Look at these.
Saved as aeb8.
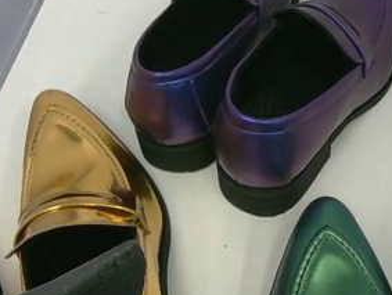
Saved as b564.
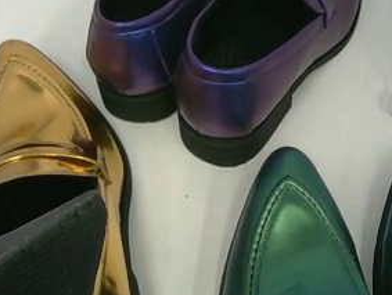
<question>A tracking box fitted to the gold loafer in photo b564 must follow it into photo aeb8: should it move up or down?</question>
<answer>down</answer>
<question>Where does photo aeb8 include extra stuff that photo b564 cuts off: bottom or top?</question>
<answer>top</answer>
